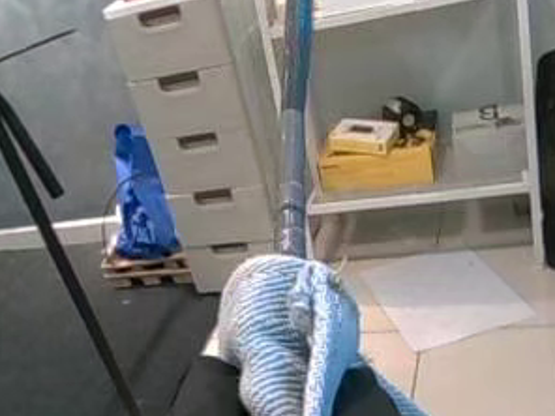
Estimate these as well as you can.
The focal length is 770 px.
Input: I want to know how far the surface at (212,411) is from the camera. (Unit: mm) No need to be exact. Number only.
Output: 80
Input: Okay, the surface at (239,12) versus the cloth at (293,401): which one's closer to the camera?
Output: cloth at (293,401)
Input: What's the additional depth of the surface at (220,156) compared with the surface at (128,401)? (Unit: mm) No need to be exact. Number only.
Output: 683
Input: Relative to the camera, is the surface at (231,415) nearer than the surface at (117,375)? True or false?
Output: True.
Input: is the surface at (419,375) closer than 1000 millimetres to the camera
True or false?
Output: False.
Input: I'm wondering how far the surface at (128,401) is from the surface at (117,375). (Unit: mm) No need to be exact. Number only.
Output: 42
Input: Estimate how far the cloth at (293,401) lies from the surface at (220,156) in the physical scene. (Unit: mm) No need to be exact. Number only.
Output: 1615
